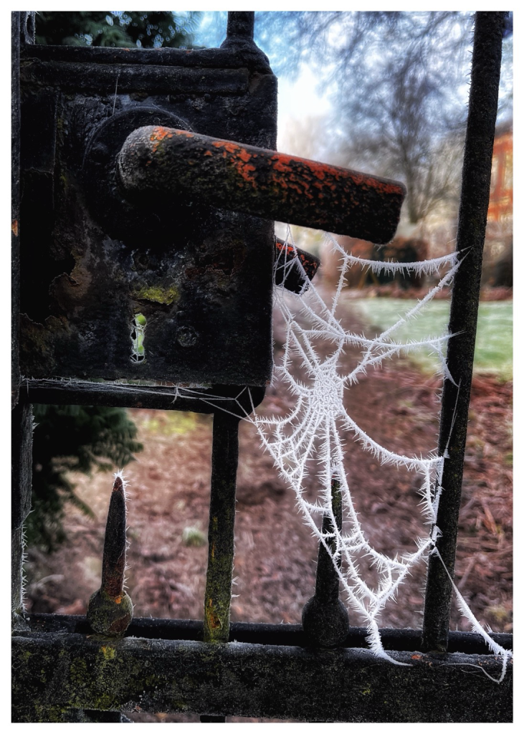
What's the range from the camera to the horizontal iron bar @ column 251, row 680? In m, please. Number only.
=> 0.29
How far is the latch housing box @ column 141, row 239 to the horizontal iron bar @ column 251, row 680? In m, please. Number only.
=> 0.23
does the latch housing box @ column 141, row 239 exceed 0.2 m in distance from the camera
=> Yes.
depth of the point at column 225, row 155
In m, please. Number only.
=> 0.23
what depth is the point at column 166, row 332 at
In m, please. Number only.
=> 0.28
